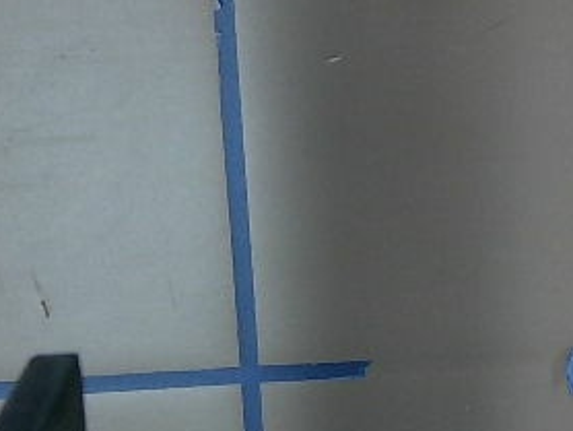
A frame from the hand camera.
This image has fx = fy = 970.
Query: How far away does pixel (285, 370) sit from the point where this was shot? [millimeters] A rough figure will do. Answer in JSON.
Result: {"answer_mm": 506}
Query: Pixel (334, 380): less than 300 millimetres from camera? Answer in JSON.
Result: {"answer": false}
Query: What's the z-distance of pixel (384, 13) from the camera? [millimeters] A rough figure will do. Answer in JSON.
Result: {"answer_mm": 446}
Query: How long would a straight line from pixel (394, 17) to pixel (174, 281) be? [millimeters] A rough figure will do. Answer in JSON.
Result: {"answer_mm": 171}
